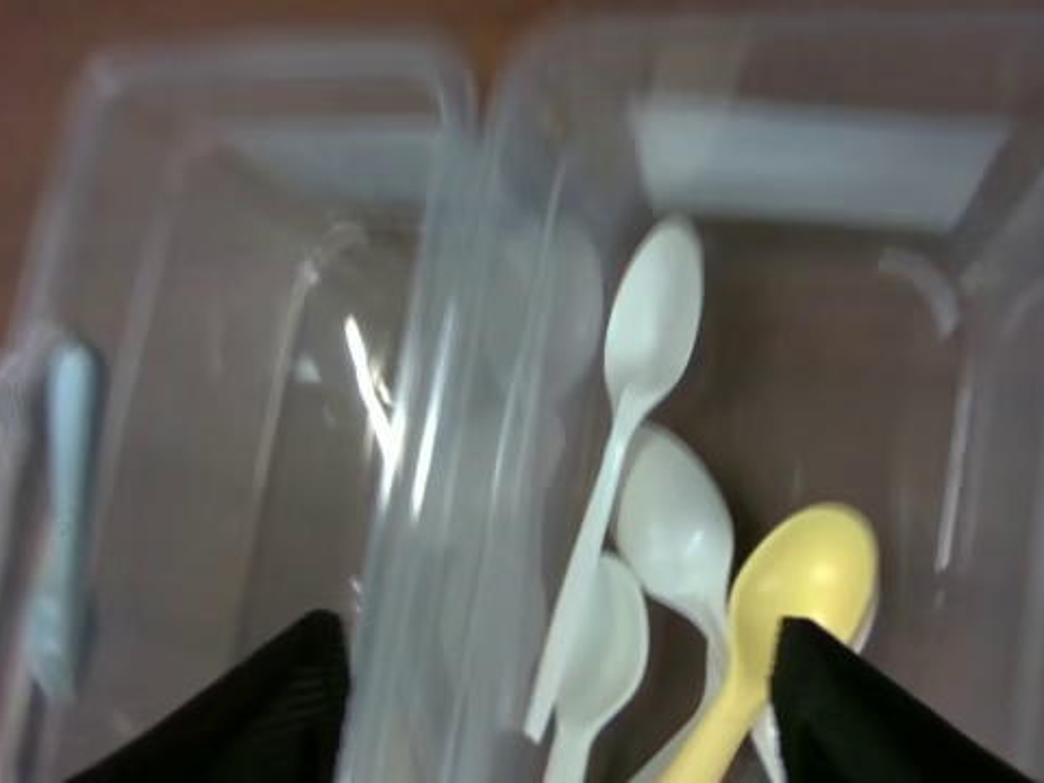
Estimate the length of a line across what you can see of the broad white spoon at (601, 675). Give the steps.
Physical size ≈ 2.3 cm
Edge pixels: (567, 665), (636, 685)
Apparent size = √((636 − 567)² + (685 − 665)²) = 72 px
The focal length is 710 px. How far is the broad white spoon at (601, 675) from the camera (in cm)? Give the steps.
Distance = focal length × physical size / apparent size = 710 × 2.3 / 72 = 22.7 cm
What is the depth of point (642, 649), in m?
0.219
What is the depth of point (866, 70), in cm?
23.2
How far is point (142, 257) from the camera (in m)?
0.319
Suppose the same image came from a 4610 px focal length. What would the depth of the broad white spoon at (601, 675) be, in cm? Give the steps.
Distance = focal length × physical size / apparent size = 4610 × 2.3 / 72 = 147.3 cm
